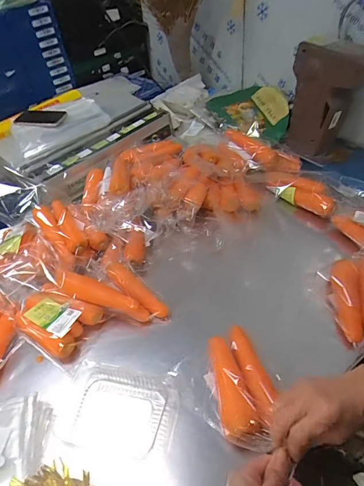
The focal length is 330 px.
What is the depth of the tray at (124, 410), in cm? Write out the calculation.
Endpoints: (61, 405), (175, 425)
Actual span ≈ 19.7 cm
Span in pixels = √((175 − 61)² + (425 − 405)²) = 116 px
Depth = focal length × actual span ÷ span in pixels = 330 × 19.7 ÷ 116 = 56.0 cm
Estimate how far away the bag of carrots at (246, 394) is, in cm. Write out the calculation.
Endpoints: (231, 327), (267, 446)
Actual span ≈ 20.0 cm
Span in pixels = √((267 − 231)² + (446 − 327)²) = 124 px
Depth = focal length × actual span ÷ span in pixels = 330 × 20.0 ÷ 124 = 53.2 cm
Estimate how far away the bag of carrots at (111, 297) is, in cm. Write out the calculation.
Endpoints: (57, 274), (168, 314)
Actual span ≈ 25.4 cm
Span in pixels = √((168 − 57)² + (314 − 274)²) = 118 px
Depth = focal length × actual span ÷ span in pixels = 330 × 25.4 ÷ 118 = 71.0 cm
